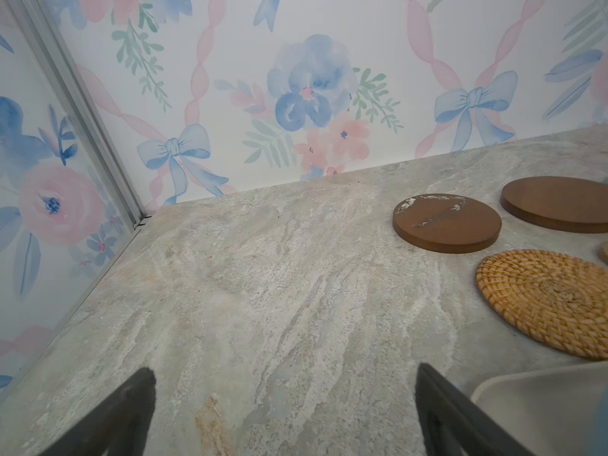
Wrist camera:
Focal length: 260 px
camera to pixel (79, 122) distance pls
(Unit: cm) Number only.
41.2
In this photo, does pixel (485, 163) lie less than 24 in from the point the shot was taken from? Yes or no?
Yes.
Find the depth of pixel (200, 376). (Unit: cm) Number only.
20.0
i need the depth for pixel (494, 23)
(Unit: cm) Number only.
45.9
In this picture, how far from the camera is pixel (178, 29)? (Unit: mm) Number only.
404
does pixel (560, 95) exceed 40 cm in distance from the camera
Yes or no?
Yes.
